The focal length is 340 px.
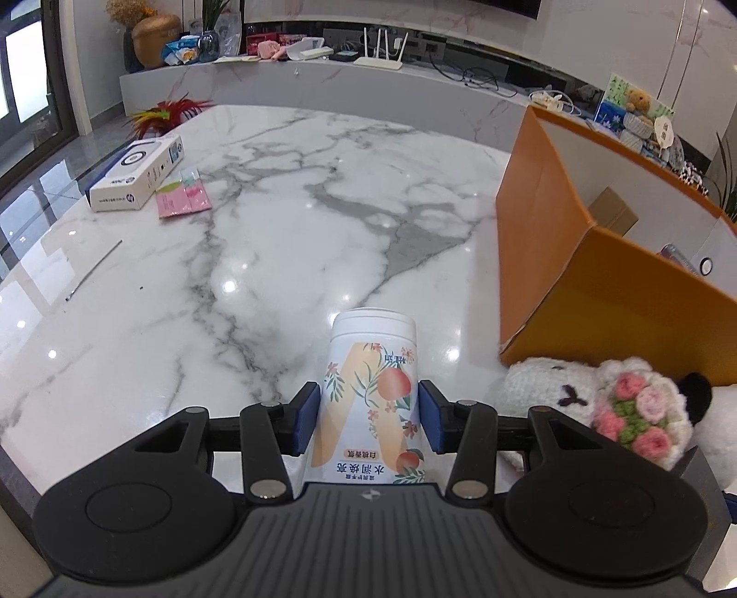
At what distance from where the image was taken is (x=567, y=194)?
151mm

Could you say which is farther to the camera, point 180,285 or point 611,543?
point 180,285

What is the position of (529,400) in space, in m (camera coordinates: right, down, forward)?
(0.075, 0.044, 0.147)

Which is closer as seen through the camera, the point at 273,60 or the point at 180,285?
the point at 180,285

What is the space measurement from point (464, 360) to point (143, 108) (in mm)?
2332

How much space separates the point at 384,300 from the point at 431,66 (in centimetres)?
150.9

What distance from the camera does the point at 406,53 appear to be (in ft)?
4.07

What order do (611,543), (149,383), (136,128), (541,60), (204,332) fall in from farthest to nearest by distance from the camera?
1. (541,60)
2. (136,128)
3. (204,332)
4. (149,383)
5. (611,543)

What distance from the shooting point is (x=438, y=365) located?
211 millimetres

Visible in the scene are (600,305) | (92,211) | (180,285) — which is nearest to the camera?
(600,305)

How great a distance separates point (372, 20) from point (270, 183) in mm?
1488

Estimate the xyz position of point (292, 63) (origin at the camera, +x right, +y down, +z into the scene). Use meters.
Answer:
(-0.348, -1.085, 1.211)

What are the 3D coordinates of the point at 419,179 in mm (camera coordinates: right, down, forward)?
(54, -141, 358)

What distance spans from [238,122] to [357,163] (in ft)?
0.75

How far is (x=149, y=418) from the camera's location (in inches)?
6.39

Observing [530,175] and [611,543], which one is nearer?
[611,543]

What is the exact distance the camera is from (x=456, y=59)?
50.12 inches

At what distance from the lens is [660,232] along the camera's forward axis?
11.61 inches

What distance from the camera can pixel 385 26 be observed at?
1.20 m

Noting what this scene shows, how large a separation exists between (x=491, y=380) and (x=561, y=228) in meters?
0.10

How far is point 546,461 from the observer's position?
6.2cm

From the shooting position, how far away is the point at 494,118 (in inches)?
46.98

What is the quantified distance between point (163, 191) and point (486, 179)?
1.227 feet
